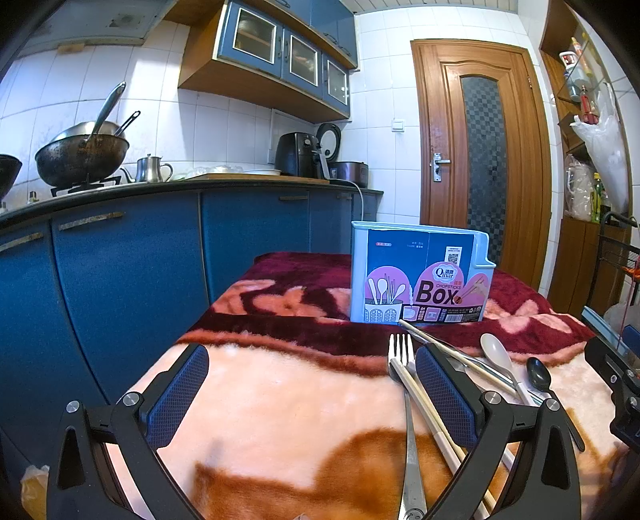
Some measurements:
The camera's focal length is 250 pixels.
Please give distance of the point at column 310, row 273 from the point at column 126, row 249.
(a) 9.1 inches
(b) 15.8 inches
(b)
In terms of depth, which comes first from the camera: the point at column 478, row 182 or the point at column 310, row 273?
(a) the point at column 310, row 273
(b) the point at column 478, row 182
(a)
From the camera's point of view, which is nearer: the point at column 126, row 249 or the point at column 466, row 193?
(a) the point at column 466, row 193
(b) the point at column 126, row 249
(b)
